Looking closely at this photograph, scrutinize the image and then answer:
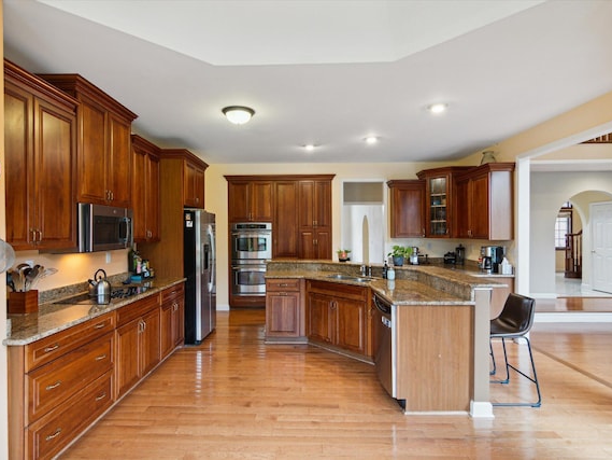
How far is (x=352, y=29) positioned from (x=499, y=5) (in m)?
0.90

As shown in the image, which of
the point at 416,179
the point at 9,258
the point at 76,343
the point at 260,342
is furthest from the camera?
the point at 416,179

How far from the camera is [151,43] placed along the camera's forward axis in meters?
2.22

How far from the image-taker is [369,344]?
3608mm

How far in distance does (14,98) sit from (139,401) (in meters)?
2.42

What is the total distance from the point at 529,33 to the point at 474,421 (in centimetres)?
273

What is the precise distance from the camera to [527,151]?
440cm

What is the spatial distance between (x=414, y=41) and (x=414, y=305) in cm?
194

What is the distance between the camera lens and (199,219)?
4.28 m

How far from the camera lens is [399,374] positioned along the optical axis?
2717mm

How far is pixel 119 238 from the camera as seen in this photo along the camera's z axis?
3062 millimetres

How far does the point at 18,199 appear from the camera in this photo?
2.07 meters

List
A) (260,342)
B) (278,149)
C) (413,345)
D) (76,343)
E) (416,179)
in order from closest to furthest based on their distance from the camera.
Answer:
(76,343) < (413,345) < (260,342) < (278,149) < (416,179)

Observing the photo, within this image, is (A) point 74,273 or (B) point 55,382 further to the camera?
(A) point 74,273

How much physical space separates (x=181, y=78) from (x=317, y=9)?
1.21 m

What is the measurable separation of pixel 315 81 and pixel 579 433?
3281mm

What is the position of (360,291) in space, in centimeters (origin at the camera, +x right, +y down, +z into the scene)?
(59, 66, 368)

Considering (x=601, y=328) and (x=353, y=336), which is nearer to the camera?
(x=353, y=336)

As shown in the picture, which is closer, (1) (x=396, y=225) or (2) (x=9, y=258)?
(2) (x=9, y=258)

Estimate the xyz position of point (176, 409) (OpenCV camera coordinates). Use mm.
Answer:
(-1041, 1447, 2703)

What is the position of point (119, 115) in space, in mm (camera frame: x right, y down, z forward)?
(-1758, -1075, 3151)

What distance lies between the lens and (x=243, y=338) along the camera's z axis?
4.50 m

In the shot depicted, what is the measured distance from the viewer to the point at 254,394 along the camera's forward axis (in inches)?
117
